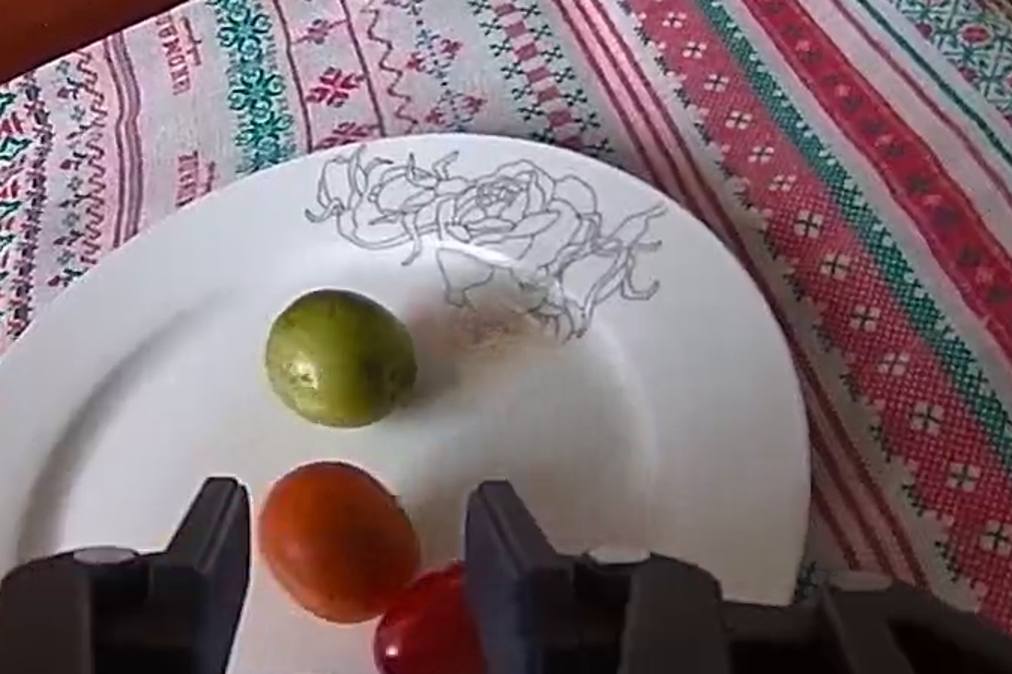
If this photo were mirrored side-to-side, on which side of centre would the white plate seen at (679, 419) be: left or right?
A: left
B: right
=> A
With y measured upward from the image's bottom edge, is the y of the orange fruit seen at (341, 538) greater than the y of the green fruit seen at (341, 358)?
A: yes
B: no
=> B
